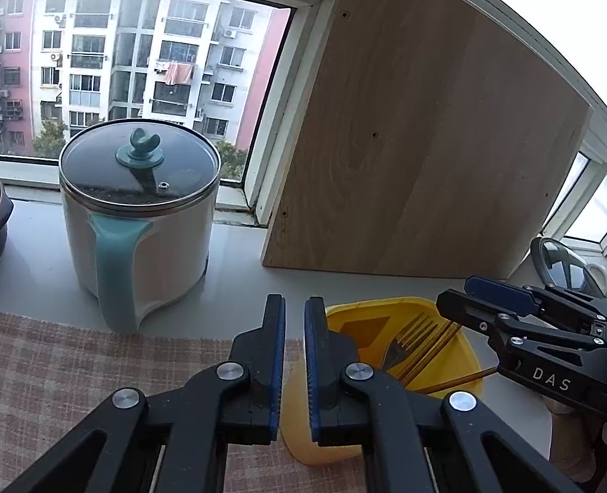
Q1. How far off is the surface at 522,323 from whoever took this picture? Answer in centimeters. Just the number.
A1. 14.7

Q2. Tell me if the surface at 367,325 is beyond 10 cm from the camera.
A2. Yep

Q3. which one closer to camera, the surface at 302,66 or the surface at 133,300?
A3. surface at 133,300

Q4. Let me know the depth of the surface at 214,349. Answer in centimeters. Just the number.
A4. 33.5

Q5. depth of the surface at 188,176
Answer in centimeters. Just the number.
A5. 29.2

